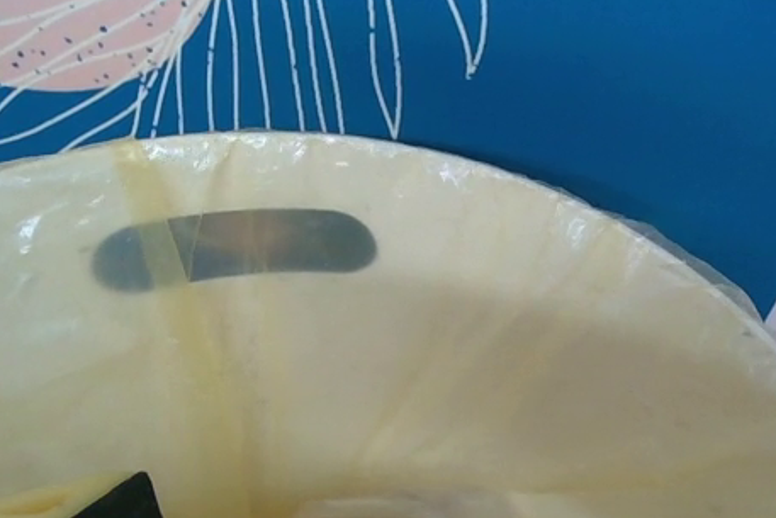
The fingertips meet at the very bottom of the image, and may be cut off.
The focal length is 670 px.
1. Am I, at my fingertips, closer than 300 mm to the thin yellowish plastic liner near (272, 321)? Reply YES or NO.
YES
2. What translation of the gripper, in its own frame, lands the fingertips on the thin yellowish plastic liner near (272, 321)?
left by 77 mm / down by 54 mm / forward by 139 mm
